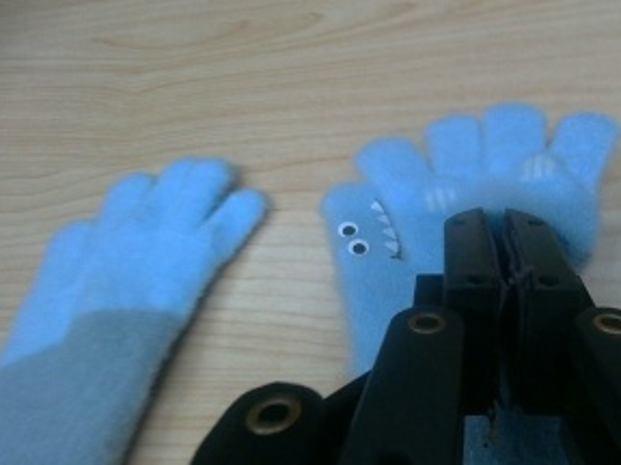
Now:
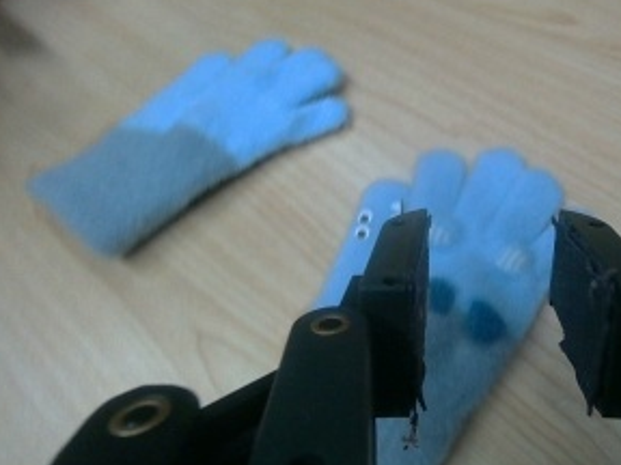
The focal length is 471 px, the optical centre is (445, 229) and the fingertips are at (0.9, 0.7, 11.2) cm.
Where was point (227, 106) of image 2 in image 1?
[125, 266]
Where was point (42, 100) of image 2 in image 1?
out of view
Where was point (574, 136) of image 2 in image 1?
[491, 91]
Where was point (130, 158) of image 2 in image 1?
[38, 391]
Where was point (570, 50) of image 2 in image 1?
[429, 28]
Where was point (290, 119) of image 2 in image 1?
[206, 237]
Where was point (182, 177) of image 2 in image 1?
[124, 367]
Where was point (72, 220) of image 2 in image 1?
out of view
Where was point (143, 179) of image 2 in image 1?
[74, 402]
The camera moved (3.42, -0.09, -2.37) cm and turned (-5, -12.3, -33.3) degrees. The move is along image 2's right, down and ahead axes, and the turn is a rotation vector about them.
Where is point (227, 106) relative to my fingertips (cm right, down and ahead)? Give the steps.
In image 1: (125, 266)
Lens distortion: small
Corrected for the turn = (125, 266) rotated by (5, 12.3, 33.3) degrees = (287, 88)
Disparity in x = 287 - 227 = 60 px
Pixels from centre = 287 - 445 = -158 px
Depth = (focal length · move right - pixels from centre · move ahead) / disparity = (471 · 3.42 - (-158) · (-2.37)) / 60 = (1610.82 - 374.46) / 60 = 1236.36 / 60 = 20.6 cm
Right of the camera ≈ -9.7 cm
Down from the camera ≈ -5.5 cm
From the fingertips = (right, down, depth) - fingertips = (-9.7, -5.5, 20.6) - (0.9, 0.7, 11.2) = (-10.6, -6.2, 9.4) cm
Would closing now pinch that exact spot? no
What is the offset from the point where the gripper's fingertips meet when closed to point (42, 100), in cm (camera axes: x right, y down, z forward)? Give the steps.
In image 1: out of view, so can't triangulate
Depth by eye ≈ 23.5 cm
Right of the camera ≈ -20.4 cm
Down from the camera ≈ -6.6 cm
From the fingertips = (right, down, depth) - fingertips = (-20.4, -6.6, 23.5) - (0.9, 0.7, 11.2) = (-21.3, -7.3, 12.3) cm
Would closing now pinch that exact spot? no
